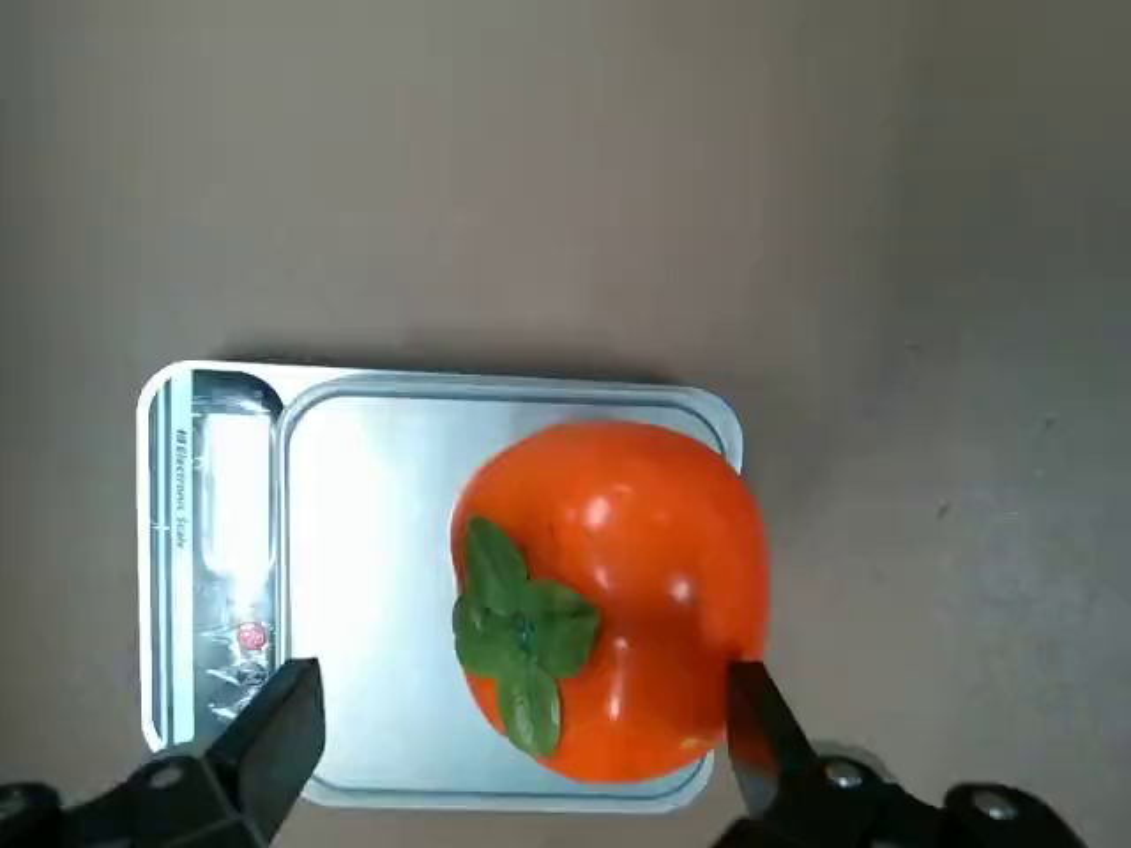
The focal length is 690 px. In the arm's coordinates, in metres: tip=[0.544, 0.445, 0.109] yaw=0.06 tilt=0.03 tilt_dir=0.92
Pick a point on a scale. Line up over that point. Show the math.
Scale: pixel (356, 585)
Spot straight below the gripper: (530, 666)
Offset right in the image ≈ -0.060 m
Offset up in the image ≈ -0.003 m
Image right, in the arm's axes = (cos(yaw), sin(yaw)) = (cos(0.06), sin(0.06)) = (0.998, 0.060)
Image up, in the arm's axes = (-sin(yaw), cos(yaw)) = (-0.060, 0.998)
Move = offset right * image right + offset up * image up = -0.060 * (0.998, 0.060) + (-0.003) * (-0.060, 0.998) = (-0.060, -0.007) m
Target = tip + move = (0.544, 0.445) + (-0.060, -0.007) = (0.484, 0.438) m
Length of the move = sqrt((-0.060)^2 + (-0.007)^2) = 0.060 m
Lined up before moving (within 0.02 m)? 0.060 >= 0.02, so no
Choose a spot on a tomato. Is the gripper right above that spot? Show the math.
Tomato: pixel (610, 592)
Spot straight below the gripper: (530, 666)
Offset right in the image ≈ 0.017 m
Offset up in the image ≈ 0.021 m
Image right, in the arm's axes = (cos(yaw), sin(yaw)) = (cos(0.06), sin(0.06)) = (0.998, 0.060)
Image up, in the arm's axes = (-sin(yaw), cos(yaw)) = (-0.060, 0.998)
Move = offset right * image right + offset up * image up = 0.017 * (0.998, 0.060) + 0.021 * (-0.060, 0.998) = (0.016, 0.022) m
Target = tip + move = (0.544, 0.445) + (0.016, 0.022) = (0.560, 0.467) m
Length of the move = sqrt(0.016^2 + 0.022^2) = 0.027 m
Lined up (within 0.02 m)? 0.027 >= 0.02, so no
